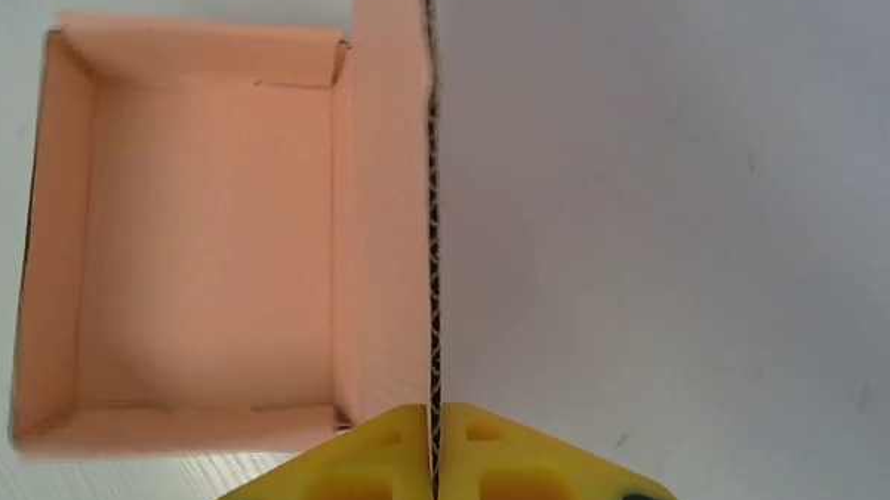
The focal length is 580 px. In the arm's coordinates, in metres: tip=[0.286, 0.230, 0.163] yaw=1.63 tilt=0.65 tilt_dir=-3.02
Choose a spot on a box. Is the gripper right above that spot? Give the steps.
Box: pixel (227, 295)
Where the gripper would land: (439, 365)
Error right in the picture ~ -0.089 m
Error up in the picture ~ 0.029 m
Picture right, in the arm's axes = (cos(yaw), sin(yaw)) = (cos(1.63), sin(1.63)) = (-0.059, 0.998)
Picture up, in the arm's axes = (-sin(yaw), cos(yaw)) = (-0.998, -0.059)
Move = error right * picture right + error up * picture up = -0.089 * (-0.059, 0.998) + 0.029 * (-0.998, -0.059) = (-0.024, -0.091) m
Target = tip + move = (0.286, 0.230) + (-0.024, -0.091) = (0.262, 0.139) m
Length of the move = sqrt((-0.024)**2 + (-0.091)**2) = 0.094 m
Lined up (within 0.02 m)? 0.094 >= 0.02, so no
